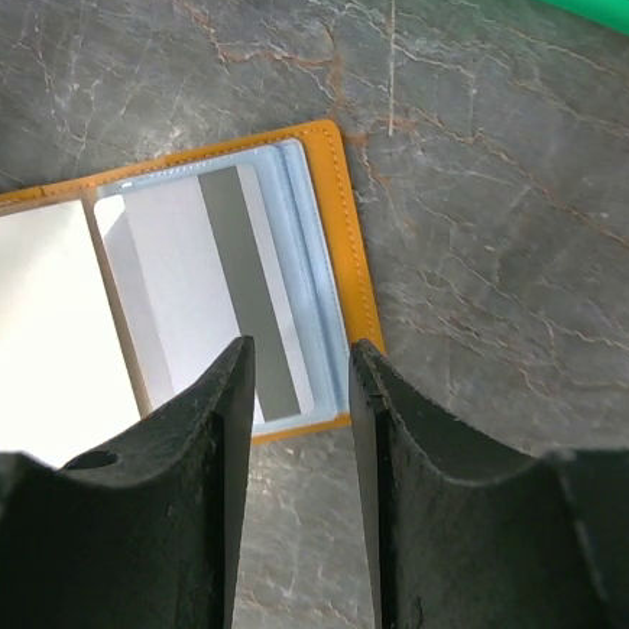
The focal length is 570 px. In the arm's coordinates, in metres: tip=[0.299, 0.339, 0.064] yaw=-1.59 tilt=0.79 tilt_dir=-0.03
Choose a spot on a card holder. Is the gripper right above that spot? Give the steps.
Card holder: pixel (61, 307)
Where the gripper would land: (300, 321)
Error right in the picture ≈ -0.084 m
Error up in the picture ≈ 0.005 m
Picture right, in the arm's axes = (cos(yaw), sin(yaw)) = (cos(-1.59), sin(-1.59)) = (-0.019, -1.000)
Picture up, in the arm's axes = (-sin(yaw), cos(yaw)) = (1.000, -0.019)
Move = error right * picture right + error up * picture up = -0.084 * (-0.019, -1.000) + 0.005 * (1.000, -0.019) = (0.007, 0.084) m
New position = tip + move = (0.299, 0.339) + (0.007, 0.084) = (0.306, 0.423) m
Length of the move = sqrt(0.007^2 + 0.084^2) = 0.084 m
Lined up (within 0.02 m)? 0.084 >= 0.02, so no
